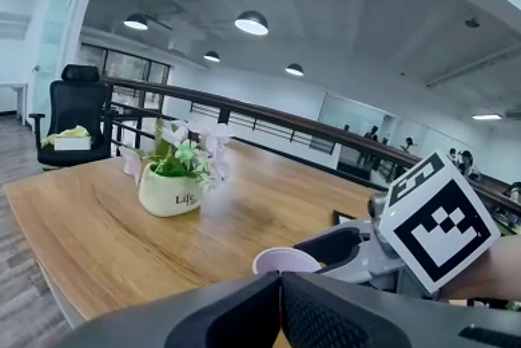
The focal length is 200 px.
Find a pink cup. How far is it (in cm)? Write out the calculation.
Location: (286, 261)
Edges: (252, 262), (314, 259)
Span in pixels = √((314 − 252)² + (262 − 259)²) = 62 px
Actual span ≈ 7.5 cm
Depth = focal length × actual span ÷ span in pixels = 200 × 7.5 ÷ 62 = 24.2 cm
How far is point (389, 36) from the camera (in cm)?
358.4
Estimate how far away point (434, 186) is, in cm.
11.2
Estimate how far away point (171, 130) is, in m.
0.330
